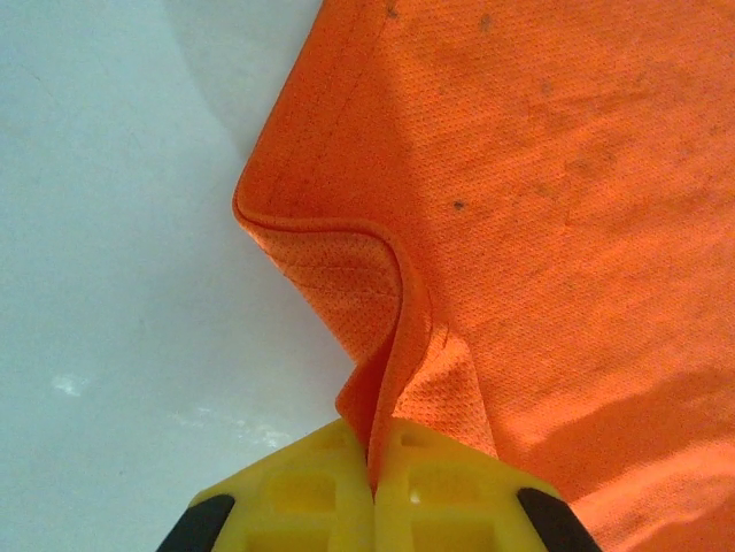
Find the depth of the surface at <105, 213>. About 10.6cm.
Depth comparison between the surface at <236, 237> and the surface at <479, 507>: which is farther? The surface at <236, 237>.
Need the camera-distance difference: the surface at <695, 112> minus the surface at <267, 71>. Looks like 3.0cm.
Tell me the distance from the viewpoint to the surface at <577, 116>. Roughly 12.9cm.
Looking at this photo, what's the depth of the surface at <624, 321>? 14.6cm, roughly.
Estimate the distance that separates the surface at <479, 507> and the surface at <105, 213>. I'd say 10.1cm.
If you stretched a string from the surface at <624, 321> straight to the surface at <236, 237>, how long would it be? Roughly 12.4cm.
